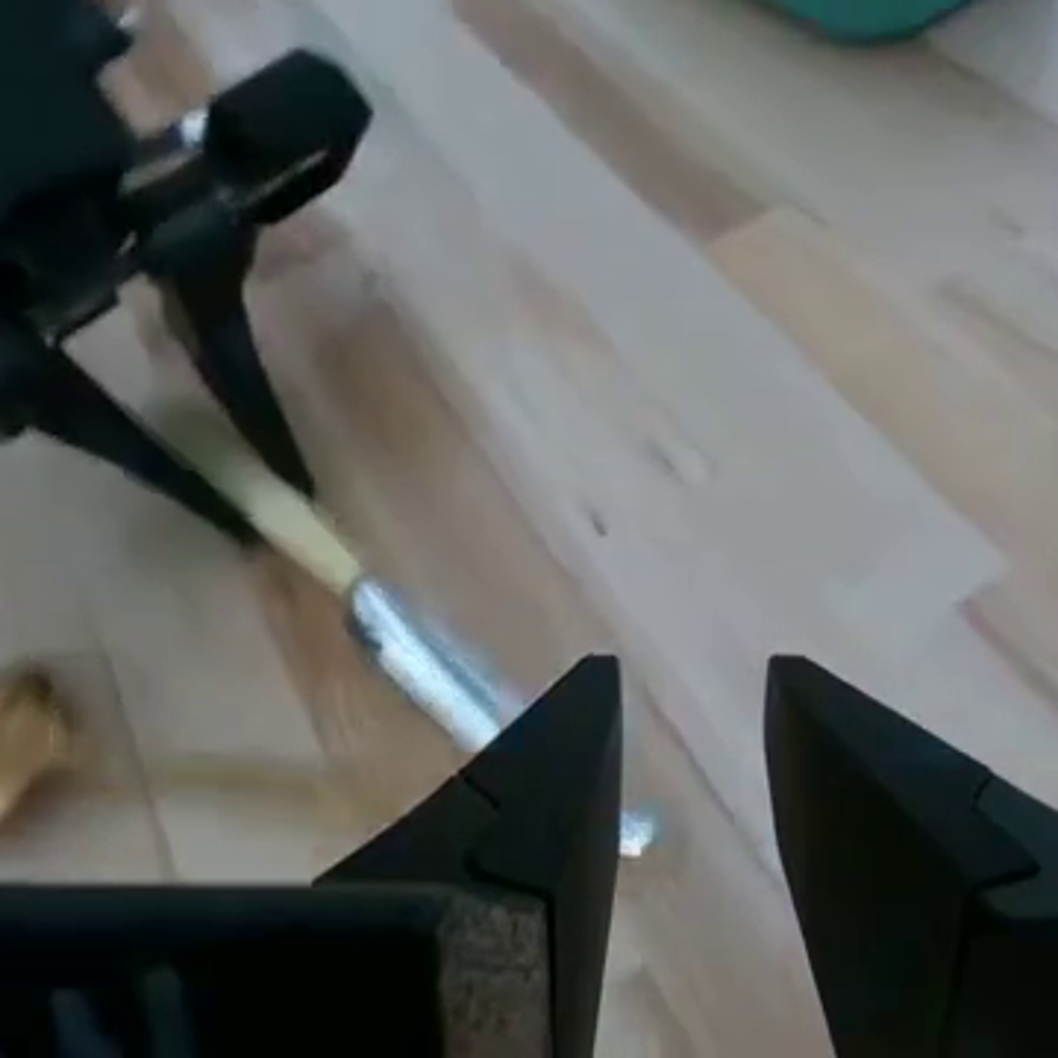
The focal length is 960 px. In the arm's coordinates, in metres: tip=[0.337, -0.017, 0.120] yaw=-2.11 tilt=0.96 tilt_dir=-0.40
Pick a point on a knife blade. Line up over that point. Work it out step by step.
Knife blade: pixel (439, 674)
Where the gripper would land: (762, 920)
Offset right in the picture ≈ -0.080 m
Offset up in the picture ≈ 0.063 m
Picture right, in the arm's axes = (cos(yaw), sin(yaw)) = (cos(-2.11), sin(-2.11)) = (-0.513, -0.858)
Picture up, in the arm's axes = (-sin(yaw), cos(yaw)) = (0.858, -0.513)
Move = offset right * picture right + offset up * picture up = -0.080 * (-0.513, -0.858) + 0.063 * (0.858, -0.513) = (0.095, 0.036) m
Goal = tip + move = (0.337, -0.017) + (0.095, 0.036) = (0.432, 0.019) m
Distance to move = sqrt(0.095^2 + 0.036^2) = 0.102 m
Already lined up (within 0.02 m)? 0.102 >= 0.02, so no
